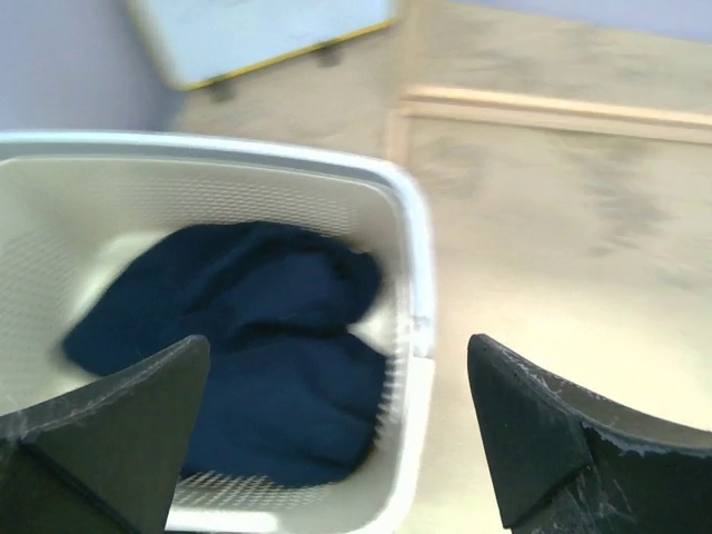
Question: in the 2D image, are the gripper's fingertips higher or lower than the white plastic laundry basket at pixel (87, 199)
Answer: lower

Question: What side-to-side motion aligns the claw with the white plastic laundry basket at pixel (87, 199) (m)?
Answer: left by 0.241 meters

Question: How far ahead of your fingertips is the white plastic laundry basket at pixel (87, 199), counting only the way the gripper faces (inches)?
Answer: 9.1 inches

